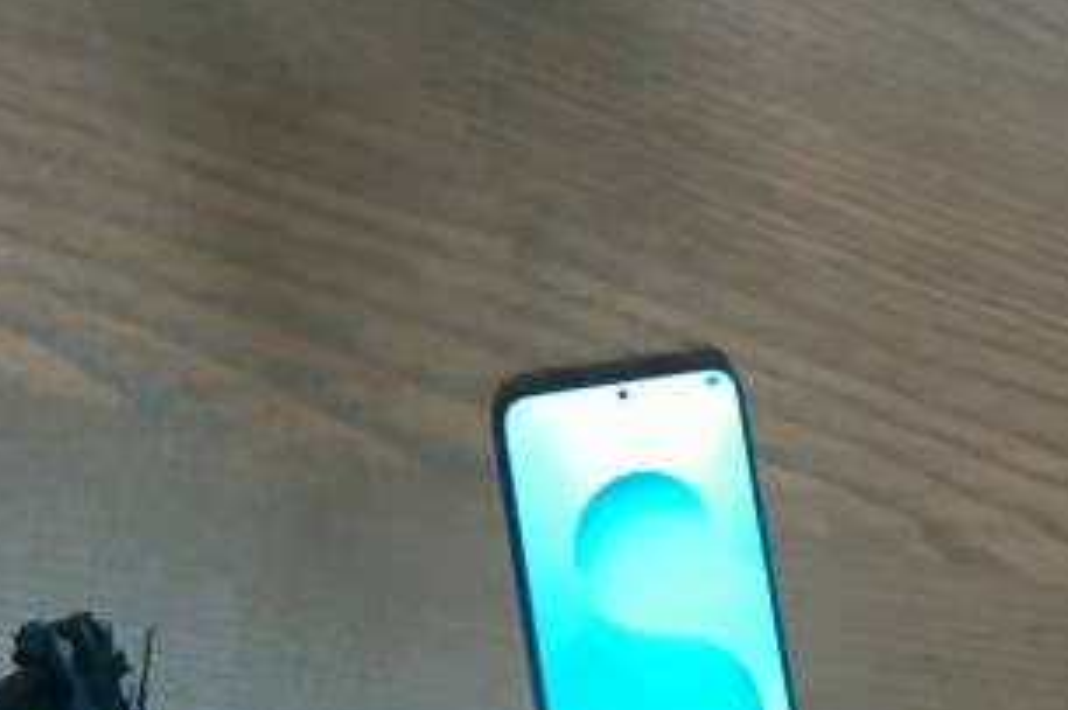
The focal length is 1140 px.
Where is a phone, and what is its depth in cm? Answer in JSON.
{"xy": [625, 438], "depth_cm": 32.7}
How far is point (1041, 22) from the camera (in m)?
0.418
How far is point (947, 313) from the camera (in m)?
0.384
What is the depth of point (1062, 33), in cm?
42.2
